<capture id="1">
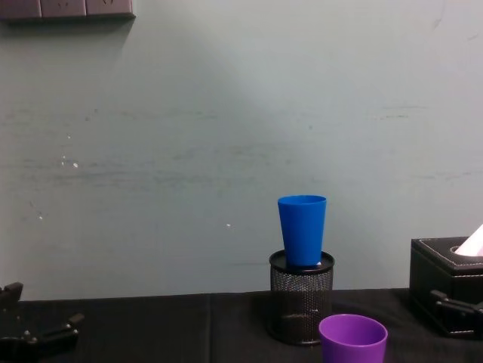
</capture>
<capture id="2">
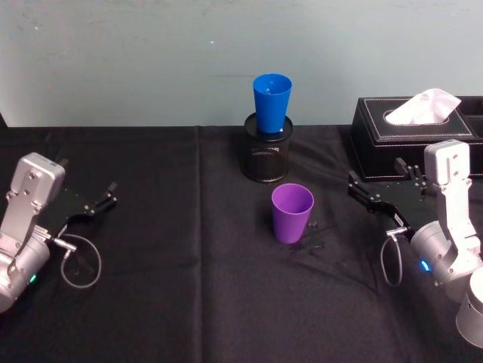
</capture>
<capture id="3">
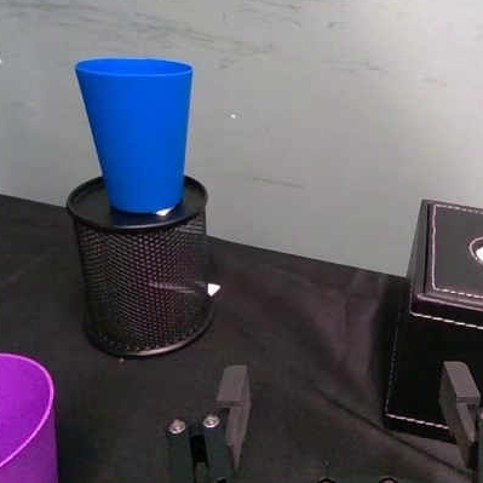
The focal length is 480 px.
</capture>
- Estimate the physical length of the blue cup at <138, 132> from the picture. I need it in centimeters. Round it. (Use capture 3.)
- 10 cm
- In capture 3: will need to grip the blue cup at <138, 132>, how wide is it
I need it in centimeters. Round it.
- 5 cm
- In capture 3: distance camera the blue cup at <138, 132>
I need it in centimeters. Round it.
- 26 cm
